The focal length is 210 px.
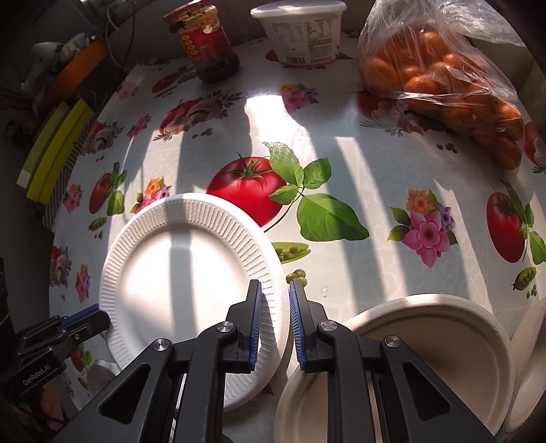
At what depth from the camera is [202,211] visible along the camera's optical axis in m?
0.152

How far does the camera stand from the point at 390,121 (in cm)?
15.4

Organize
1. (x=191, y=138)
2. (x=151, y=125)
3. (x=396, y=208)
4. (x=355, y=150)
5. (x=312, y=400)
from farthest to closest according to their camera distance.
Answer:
1. (x=151, y=125)
2. (x=191, y=138)
3. (x=355, y=150)
4. (x=396, y=208)
5. (x=312, y=400)

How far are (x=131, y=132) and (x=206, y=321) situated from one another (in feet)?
1.052

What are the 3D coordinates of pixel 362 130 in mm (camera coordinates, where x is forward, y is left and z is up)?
(158, -79, 89)

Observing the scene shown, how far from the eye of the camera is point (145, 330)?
0.141 meters

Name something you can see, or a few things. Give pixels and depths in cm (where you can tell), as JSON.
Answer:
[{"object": "yellow-green box", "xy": [55, 153]}, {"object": "white ribbed foam plate", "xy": [191, 272], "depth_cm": 14.9}, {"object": "red-labelled sauce jar", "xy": [208, 44]}, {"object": "white lidded tub", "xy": [303, 30]}]

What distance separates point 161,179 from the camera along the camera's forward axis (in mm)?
196

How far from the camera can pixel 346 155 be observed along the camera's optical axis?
0.153 metres

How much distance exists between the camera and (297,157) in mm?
163

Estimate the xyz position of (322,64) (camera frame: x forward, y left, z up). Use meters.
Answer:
(0.202, -0.065, 0.216)

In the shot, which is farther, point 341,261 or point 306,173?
point 306,173

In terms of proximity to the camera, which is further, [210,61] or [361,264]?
[210,61]

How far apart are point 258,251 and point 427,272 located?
0.385 feet

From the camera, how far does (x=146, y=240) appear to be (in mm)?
163

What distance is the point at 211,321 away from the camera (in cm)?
13.5

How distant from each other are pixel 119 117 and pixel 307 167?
0.402 meters

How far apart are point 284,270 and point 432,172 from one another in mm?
145
